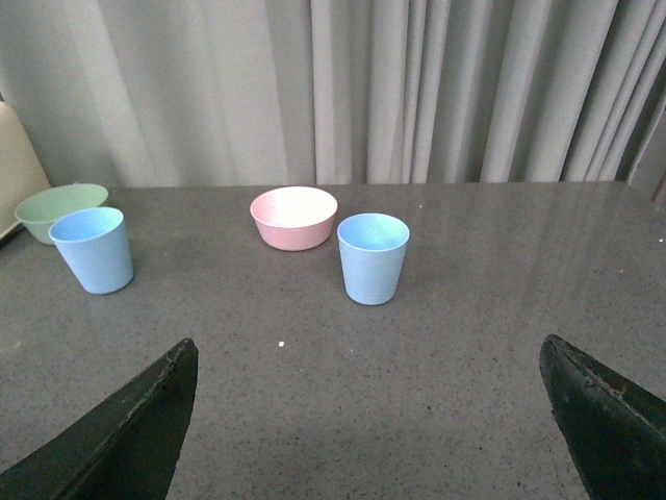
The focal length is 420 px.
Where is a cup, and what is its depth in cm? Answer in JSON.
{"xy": [373, 239], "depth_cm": 48.5}
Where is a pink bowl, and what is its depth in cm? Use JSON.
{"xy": [292, 216], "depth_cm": 63.1}
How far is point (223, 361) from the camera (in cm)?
40.2
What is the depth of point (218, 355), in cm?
40.8
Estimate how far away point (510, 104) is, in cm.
65.7
